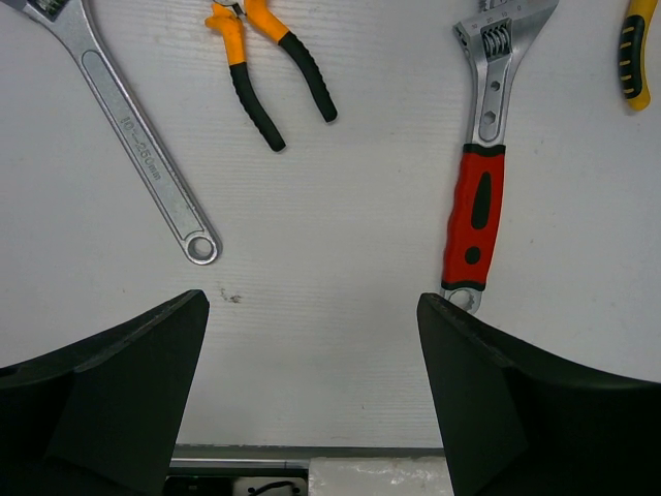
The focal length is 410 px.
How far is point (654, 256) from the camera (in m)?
0.316
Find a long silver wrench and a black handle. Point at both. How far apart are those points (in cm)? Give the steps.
Long silver wrench: at (67, 20), depth ≈ 25.0 cm
Black handle: at (290, 43), depth ≈ 25.2 cm
Difference across the image ≈ 14.0 cm
Depth difference = 25.2 - 25.0 = 0.2 cm
Distance = √(difference across the image² + depth difference²) = √(14.0² + 0.2²) = 14.0 cm
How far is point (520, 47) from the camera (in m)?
0.266
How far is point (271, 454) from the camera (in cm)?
35.5
